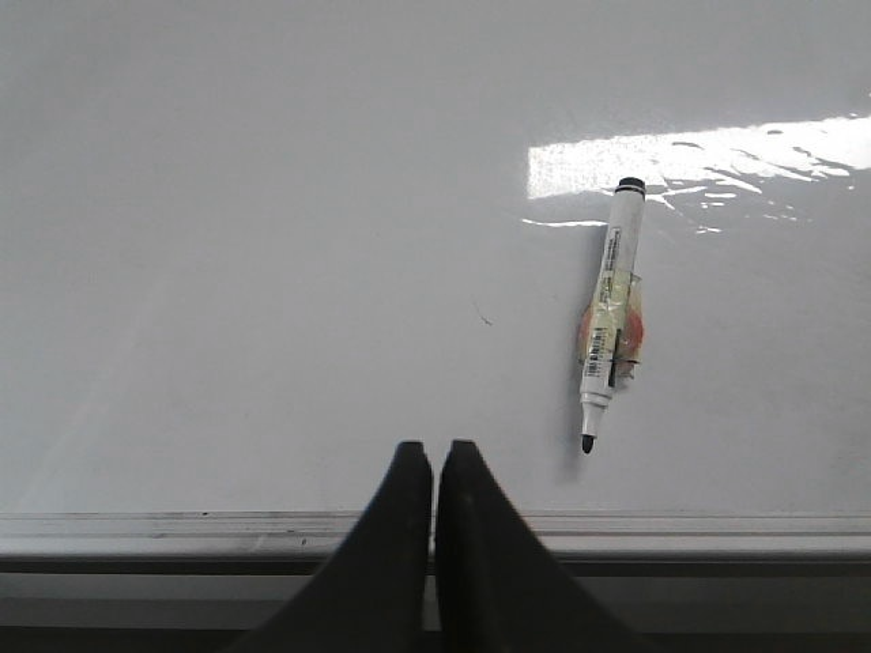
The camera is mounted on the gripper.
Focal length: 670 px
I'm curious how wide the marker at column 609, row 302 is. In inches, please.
Something like 0.6 inches.

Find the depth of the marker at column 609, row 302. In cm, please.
About 32.0 centimeters from the camera.

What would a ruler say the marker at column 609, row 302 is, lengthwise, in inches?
About 5.4 inches.

